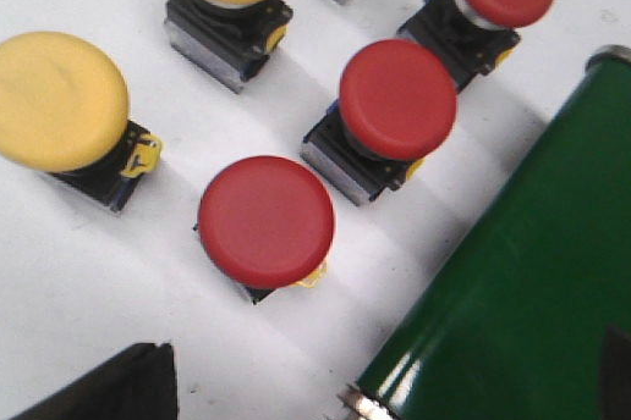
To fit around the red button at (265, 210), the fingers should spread 3.7 centimeters.
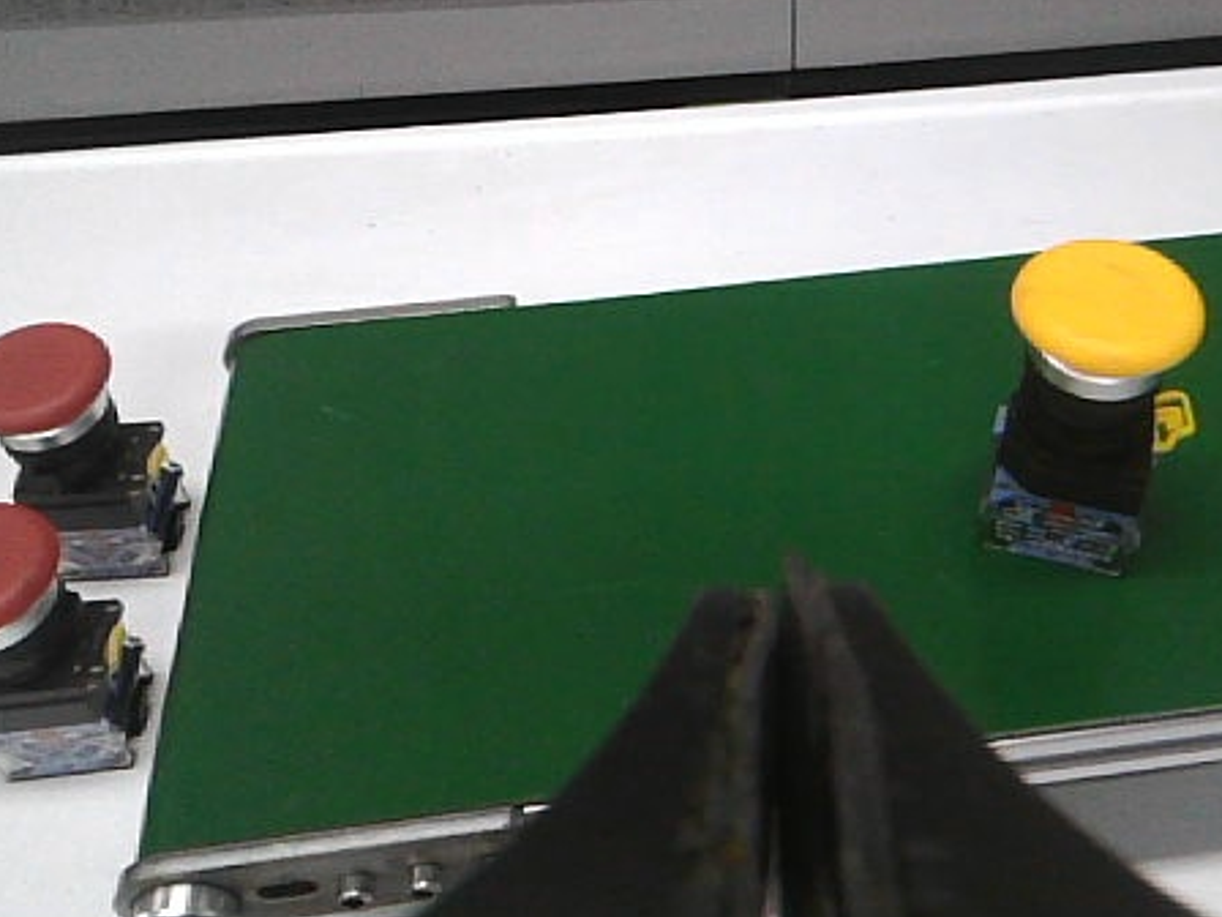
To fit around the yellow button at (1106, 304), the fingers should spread 3.9 centimeters.
